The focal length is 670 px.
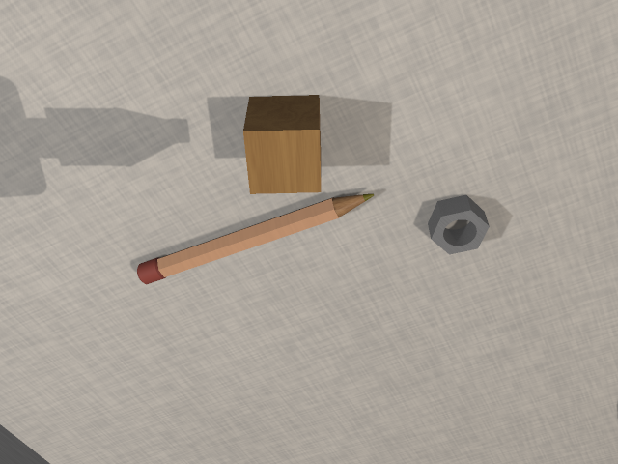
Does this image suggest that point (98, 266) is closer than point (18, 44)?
No

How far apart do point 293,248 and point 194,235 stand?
0.040 metres

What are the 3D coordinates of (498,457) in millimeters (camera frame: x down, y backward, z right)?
(122, -360, 102)

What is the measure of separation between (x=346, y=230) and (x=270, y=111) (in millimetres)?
65

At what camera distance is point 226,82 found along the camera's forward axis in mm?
227

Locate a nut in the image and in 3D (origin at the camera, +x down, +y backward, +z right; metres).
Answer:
(462,235), at (0.001, -0.261, 0.060)

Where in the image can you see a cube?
(283, 144)

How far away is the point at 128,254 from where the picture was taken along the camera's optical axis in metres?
0.275

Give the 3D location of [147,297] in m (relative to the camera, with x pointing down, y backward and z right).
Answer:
(0.028, -0.289, -0.070)

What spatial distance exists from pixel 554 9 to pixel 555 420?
0.709 feet

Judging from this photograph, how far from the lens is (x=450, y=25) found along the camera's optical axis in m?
0.214

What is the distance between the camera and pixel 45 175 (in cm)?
25.1

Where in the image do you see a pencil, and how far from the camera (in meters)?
[248,238], 0.258 meters

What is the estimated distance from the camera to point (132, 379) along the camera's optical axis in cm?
32.3

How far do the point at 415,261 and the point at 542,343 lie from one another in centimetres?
7.9

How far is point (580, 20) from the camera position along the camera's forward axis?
0.698 ft

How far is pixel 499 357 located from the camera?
0.310m

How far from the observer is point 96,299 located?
0.290m
